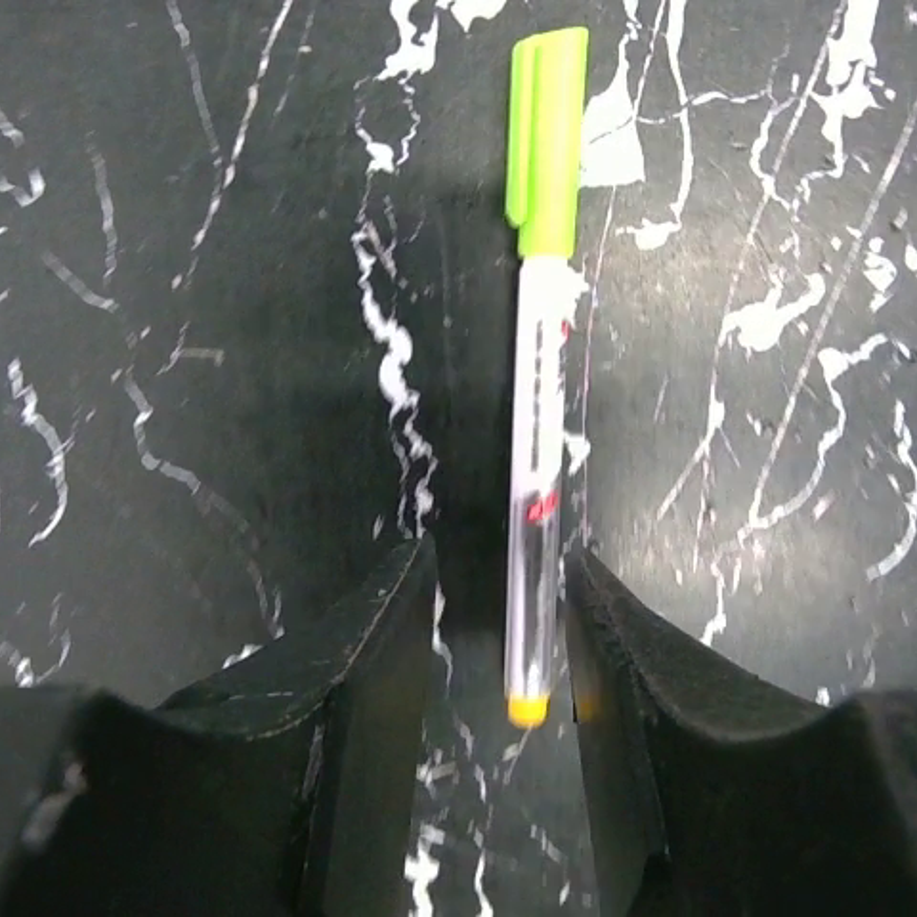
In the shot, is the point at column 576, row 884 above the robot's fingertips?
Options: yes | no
no
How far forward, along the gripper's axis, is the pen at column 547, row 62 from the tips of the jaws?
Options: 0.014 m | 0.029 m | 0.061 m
0.061 m
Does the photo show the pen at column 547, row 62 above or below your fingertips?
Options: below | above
above
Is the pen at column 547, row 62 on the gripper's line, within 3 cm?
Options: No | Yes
No
